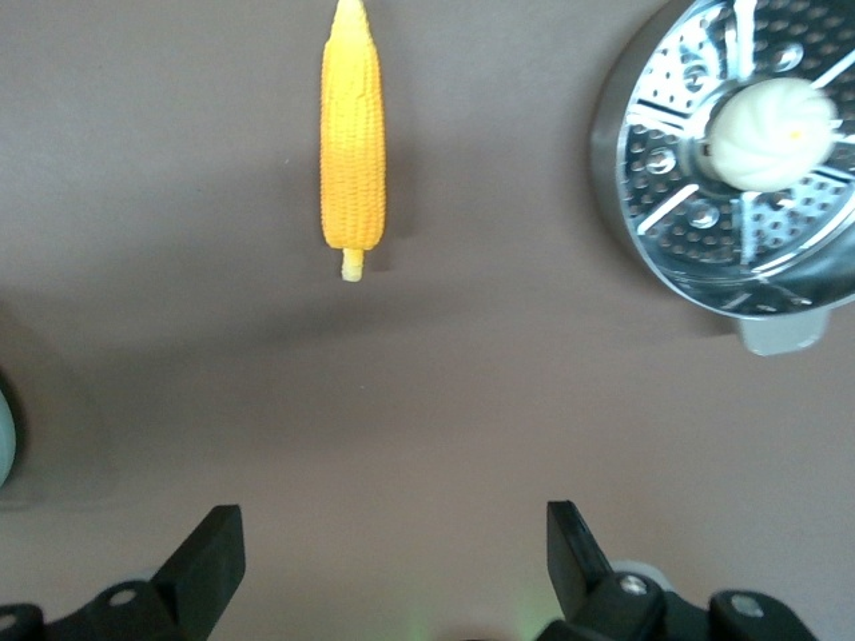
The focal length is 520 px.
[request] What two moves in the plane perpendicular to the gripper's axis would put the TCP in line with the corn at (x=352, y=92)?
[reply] Move 0.043 metres left and 0.198 metres up.
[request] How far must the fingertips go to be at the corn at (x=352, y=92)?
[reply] The gap is 0.304 metres.
